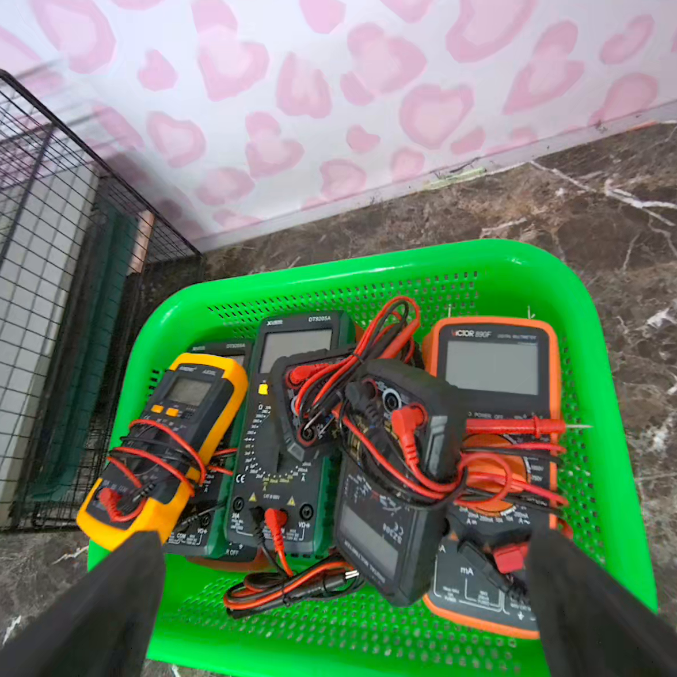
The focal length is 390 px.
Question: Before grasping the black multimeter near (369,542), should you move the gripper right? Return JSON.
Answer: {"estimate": true}

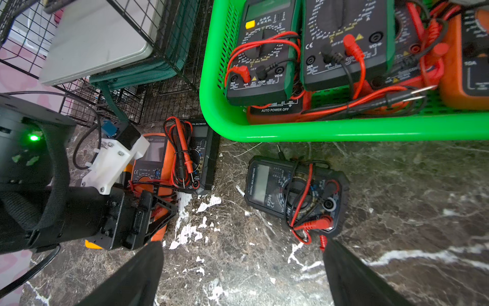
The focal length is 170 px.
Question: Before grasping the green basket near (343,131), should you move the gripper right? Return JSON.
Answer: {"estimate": true}

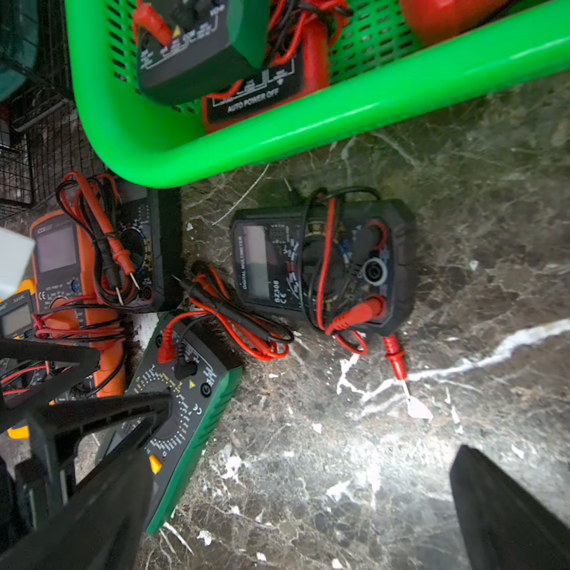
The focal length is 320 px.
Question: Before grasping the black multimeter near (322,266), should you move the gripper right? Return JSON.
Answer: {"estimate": true}

